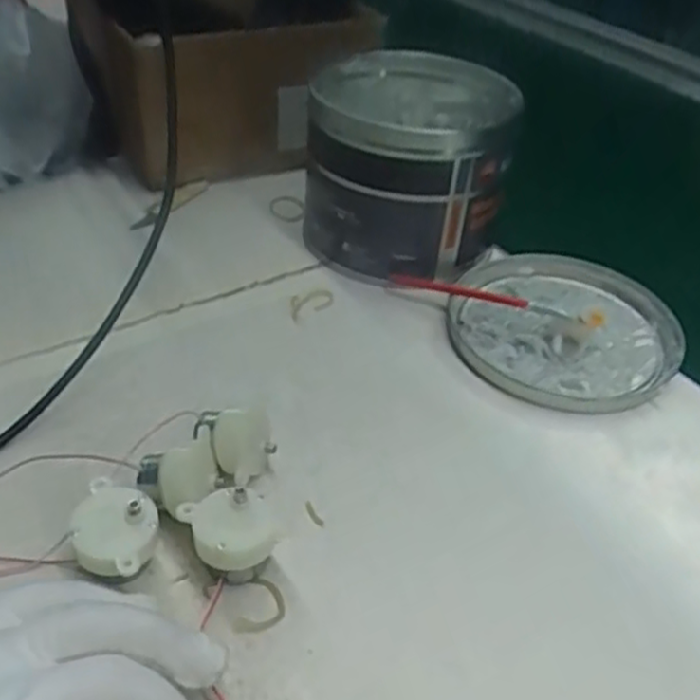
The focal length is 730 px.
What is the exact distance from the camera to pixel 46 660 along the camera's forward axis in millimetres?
218

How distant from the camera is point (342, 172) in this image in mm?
426

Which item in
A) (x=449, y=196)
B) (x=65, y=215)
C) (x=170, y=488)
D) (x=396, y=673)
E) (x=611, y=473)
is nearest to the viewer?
(x=396, y=673)

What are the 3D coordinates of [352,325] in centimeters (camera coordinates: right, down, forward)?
(0.1, -1.4, 41.9)

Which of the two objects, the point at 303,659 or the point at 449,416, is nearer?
the point at 303,659

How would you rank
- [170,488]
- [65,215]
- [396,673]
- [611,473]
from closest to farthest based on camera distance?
1. [396,673]
2. [170,488]
3. [611,473]
4. [65,215]

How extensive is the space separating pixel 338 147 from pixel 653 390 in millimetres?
219

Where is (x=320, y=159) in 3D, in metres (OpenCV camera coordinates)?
(-0.018, -0.112, 0.432)

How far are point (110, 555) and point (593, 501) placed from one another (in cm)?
20.9

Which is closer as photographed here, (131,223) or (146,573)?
(146,573)

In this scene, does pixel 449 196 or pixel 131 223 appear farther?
pixel 131 223

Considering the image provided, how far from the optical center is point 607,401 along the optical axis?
14.94 inches

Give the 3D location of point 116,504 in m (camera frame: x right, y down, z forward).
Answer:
(-0.090, 0.059, 0.281)

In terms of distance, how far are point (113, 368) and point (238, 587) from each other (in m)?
0.15

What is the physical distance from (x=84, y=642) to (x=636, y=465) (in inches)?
10.06

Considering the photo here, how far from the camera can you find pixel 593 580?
30.5cm

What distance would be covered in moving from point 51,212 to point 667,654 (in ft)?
1.40

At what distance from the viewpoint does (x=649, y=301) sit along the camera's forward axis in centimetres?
44.4

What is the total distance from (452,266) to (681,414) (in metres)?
0.16

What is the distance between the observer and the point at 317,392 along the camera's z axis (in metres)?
0.37

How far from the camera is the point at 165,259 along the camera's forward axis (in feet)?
1.36

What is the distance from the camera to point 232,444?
0.32 m

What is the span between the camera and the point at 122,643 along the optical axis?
0.759 ft
